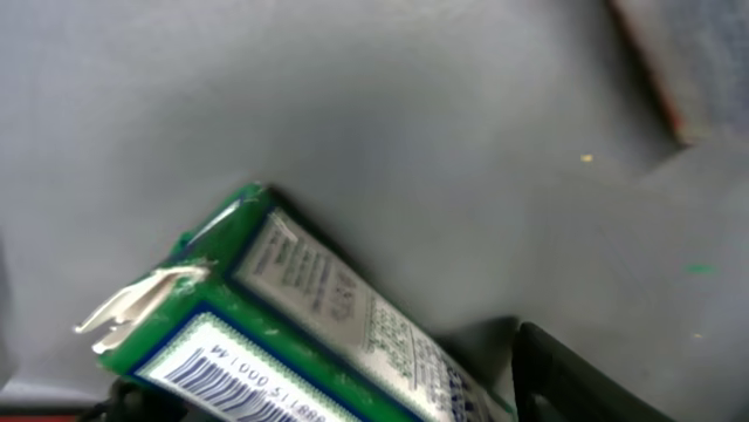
<question>Test item: indicate whether the green box near (307, 307) is located left or right of the gripper. Tell me briefly.</question>
<answer>Pretty sure it's left.</answer>
<question>How far are the pincers' tips from the white barcode label near (222, 378)? [inches] Tell me briefly.</question>
<answer>That's about 1.7 in.</answer>
<question>Estimate depth: the green box near (307, 307). [inches] Tell me briefly.</question>
<answer>Around 2.6 in.</answer>
